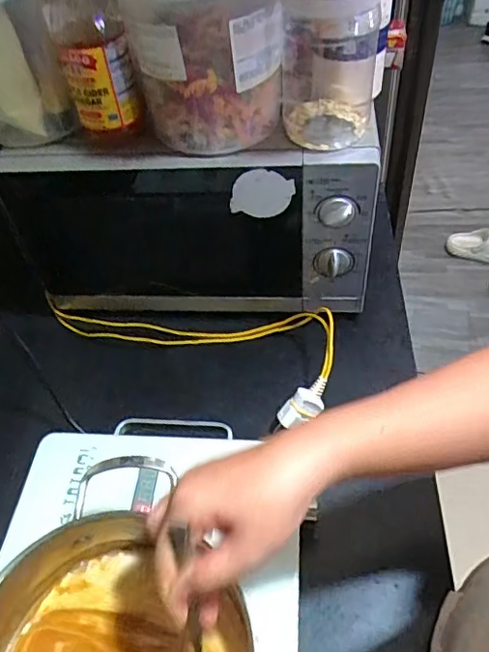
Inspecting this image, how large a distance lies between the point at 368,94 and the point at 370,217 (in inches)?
6.25

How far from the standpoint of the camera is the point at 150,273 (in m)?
0.77

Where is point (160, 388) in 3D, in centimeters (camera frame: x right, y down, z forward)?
(-10.3, 7.7, 66.8)

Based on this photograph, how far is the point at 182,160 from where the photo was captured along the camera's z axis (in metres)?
0.57

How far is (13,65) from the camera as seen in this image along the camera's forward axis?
56.2cm

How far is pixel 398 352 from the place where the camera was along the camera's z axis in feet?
2.31

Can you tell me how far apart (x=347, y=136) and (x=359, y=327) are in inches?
10.36

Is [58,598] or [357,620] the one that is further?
[357,620]

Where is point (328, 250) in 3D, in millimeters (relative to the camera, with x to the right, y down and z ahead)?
(99, -90, 641)

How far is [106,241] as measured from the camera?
2.328 feet

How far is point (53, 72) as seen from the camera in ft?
1.89

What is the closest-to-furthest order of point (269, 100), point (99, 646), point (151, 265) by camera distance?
1. point (99, 646)
2. point (269, 100)
3. point (151, 265)

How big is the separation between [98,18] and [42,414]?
1.518 feet

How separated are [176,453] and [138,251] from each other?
0.29 m

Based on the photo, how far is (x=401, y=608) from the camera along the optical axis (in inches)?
20.35

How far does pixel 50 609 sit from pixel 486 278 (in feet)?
5.53

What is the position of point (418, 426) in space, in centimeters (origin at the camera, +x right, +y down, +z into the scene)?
(11.3, 6.5, 35.6)

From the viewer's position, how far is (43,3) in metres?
0.52

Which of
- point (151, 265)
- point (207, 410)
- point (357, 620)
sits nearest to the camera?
point (357, 620)

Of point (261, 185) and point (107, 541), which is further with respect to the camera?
point (261, 185)

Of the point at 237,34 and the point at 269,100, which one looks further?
the point at 269,100

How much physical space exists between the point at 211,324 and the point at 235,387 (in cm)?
11.1

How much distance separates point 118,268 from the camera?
2.470 ft
